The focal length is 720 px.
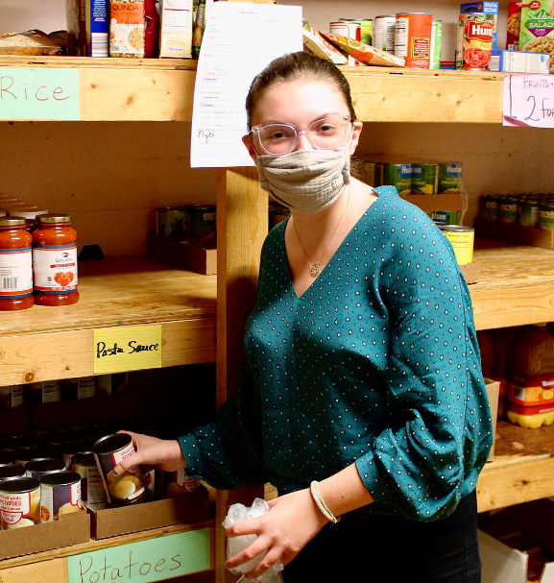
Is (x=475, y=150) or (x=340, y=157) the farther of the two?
(x=475, y=150)

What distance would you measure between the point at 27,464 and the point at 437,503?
0.75 metres

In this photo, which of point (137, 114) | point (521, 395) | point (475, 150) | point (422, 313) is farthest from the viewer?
point (475, 150)

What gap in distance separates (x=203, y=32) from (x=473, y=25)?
721 millimetres

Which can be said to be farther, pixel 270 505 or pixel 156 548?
pixel 156 548

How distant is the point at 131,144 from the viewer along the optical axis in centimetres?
182

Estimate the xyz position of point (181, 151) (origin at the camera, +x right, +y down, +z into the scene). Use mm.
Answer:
(-247, -365, 1886)

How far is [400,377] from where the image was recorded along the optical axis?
3.25ft

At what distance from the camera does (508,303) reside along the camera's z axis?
1.56 metres

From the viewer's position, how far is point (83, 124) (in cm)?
176

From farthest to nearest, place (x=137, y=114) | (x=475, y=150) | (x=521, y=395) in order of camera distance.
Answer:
(x=475, y=150), (x=521, y=395), (x=137, y=114)

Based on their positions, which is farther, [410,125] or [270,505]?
[410,125]

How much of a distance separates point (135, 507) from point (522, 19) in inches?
59.7

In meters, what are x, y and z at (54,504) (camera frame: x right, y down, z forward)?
(-0.39, 0.38, 1.28)

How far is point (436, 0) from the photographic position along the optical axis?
207 cm

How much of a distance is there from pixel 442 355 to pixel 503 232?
134 centimetres

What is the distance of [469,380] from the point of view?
3.53 feet

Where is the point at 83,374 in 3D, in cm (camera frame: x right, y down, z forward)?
(-33, 14, 125)

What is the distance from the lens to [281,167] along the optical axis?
40.8 inches

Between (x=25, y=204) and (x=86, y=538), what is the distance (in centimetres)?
70

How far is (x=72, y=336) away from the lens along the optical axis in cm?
123

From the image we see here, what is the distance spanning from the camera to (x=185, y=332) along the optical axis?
4.39ft

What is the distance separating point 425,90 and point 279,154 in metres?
0.50
